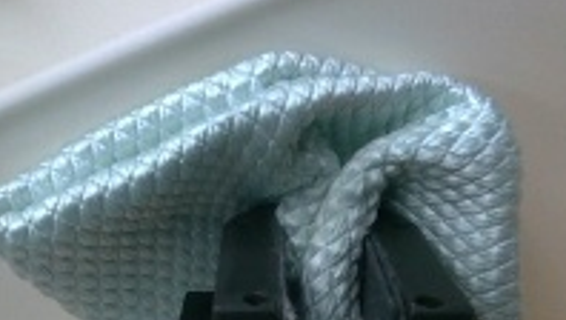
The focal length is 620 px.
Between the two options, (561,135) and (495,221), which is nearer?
(495,221)

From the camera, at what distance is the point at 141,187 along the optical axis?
3.37 inches

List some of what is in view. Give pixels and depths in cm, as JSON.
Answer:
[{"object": "cloth", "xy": [218, 178], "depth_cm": 9.1}]

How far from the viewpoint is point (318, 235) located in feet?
0.300

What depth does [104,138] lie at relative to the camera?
88 mm

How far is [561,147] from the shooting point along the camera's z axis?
0.456 feet

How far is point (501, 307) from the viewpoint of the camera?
96mm

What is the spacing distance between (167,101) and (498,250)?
54 mm

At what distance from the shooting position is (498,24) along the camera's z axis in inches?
3.78

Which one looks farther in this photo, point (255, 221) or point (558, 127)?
point (558, 127)

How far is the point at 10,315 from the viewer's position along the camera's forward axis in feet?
0.374

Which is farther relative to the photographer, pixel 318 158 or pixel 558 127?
pixel 558 127

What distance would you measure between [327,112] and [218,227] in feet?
0.080

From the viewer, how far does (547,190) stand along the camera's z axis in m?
0.145

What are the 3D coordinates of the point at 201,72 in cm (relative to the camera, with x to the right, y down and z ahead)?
(-1.2, -1.2, 9.2)

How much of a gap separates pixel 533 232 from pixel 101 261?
106 millimetres

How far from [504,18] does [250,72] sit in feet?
0.127

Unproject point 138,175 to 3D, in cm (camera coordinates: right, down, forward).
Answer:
(-2.0, 0.2, 8.5)
